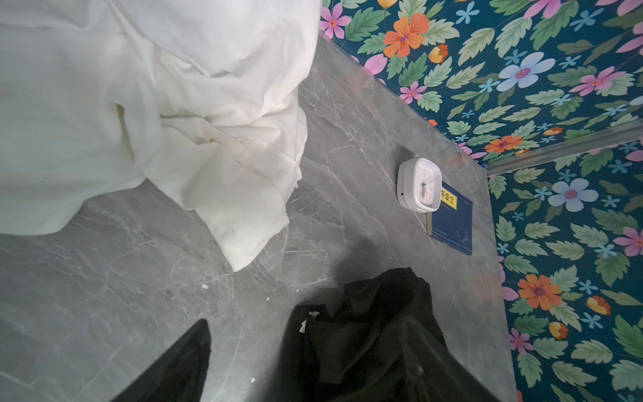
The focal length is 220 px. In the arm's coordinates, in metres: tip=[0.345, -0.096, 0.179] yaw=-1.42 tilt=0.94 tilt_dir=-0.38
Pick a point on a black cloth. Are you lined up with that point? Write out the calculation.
Black cloth: at (345, 362)
Spot straight below the gripper: (212, 302)
Error right in the picture: about 0.119 m
Error up in the picture: about -0.056 m
Picture right, in the arm's axes = (cos(yaw), sin(yaw)) = (cos(-1.42), sin(-1.42)) = (0.150, -0.989)
Picture up, in the arm's axes = (-sin(yaw), cos(yaw)) = (0.989, 0.150)
Move = error right * picture right + error up * picture up = 0.119 * (0.150, -0.989) + (-0.056) * (0.989, 0.150) = (-0.038, -0.126) m
Target = tip + move = (0.345, -0.096) + (-0.038, -0.126) = (0.307, -0.222) m
Distance to move = sqrt((-0.038)^2 + (-0.126)^2) = 0.132 m
Lined up (within 0.02 m)? 0.132 >= 0.02, so no
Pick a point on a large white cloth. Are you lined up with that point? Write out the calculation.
Large white cloth: at (152, 89)
Spot straight below the gripper: (212, 302)
Error right in the picture: about -0.077 m
Error up in the picture: about 0.142 m
Picture right, in the arm's axes = (cos(yaw), sin(yaw)) = (cos(-1.42), sin(-1.42)) = (0.150, -0.989)
Picture up, in the arm's axes = (-sin(yaw), cos(yaw)) = (0.989, 0.150)
Move = error right * picture right + error up * picture up = -0.077 * (0.150, -0.989) + 0.142 * (0.989, 0.150) = (0.129, 0.097) m
Target = tip + move = (0.345, -0.096) + (0.129, 0.097) = (0.474, 0.001) m
Distance to move = sqrt(0.129^2 + 0.097^2) = 0.161 m
Lined up (within 0.02 m)? 0.161 >= 0.02, so no
